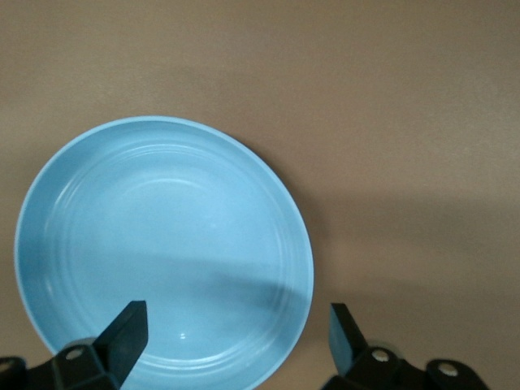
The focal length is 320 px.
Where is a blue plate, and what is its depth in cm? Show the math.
Position in the image: (162, 244)
Opposite edges: (15, 253), (311, 253)
Size in the image = 311 − 15 = 296 px
Real size ≈ 19.5 cm
Depth = focal length × real size / size in the image = 320 × 19.5 / 296 = 21.1 cm
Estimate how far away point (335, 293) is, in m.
0.219
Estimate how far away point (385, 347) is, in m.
0.108
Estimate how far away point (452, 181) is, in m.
0.203
